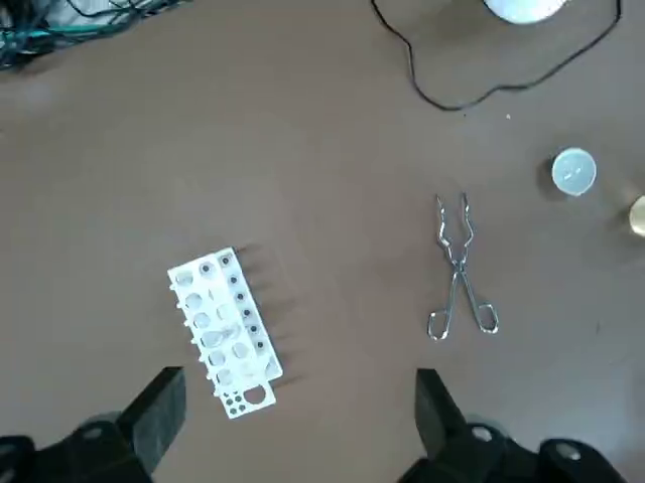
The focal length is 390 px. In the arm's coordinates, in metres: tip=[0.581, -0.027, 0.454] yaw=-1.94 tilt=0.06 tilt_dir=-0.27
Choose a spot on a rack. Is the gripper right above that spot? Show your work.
Rack: at (224, 333)
Spot straight below the gripper: (325, 259)
Gap right in the picture: about -0.136 m
Gap up in the picture: about -0.092 m
Picture right, in the arm's axes = (cos(yaw), sin(yaw)) = (cos(-1.94), sin(-1.94)) = (-0.361, -0.933)
Picture up, in the arm's axes = (-sin(yaw), cos(yaw)) = (0.933, -0.361)
Move = gap right * picture right + gap up * picture up = -0.136 * (-0.361, -0.933) + (-0.092) * (0.933, -0.361) = (-0.037, 0.160) m
Goal = tip + move = (0.581, -0.027) + (-0.037, 0.160) = (0.544, 0.133) m
Distance to move = sqrt((-0.037)^2 + 0.160^2) = 0.164 m
Lined up (within 0.02 m)? 0.164 >= 0.02, so no
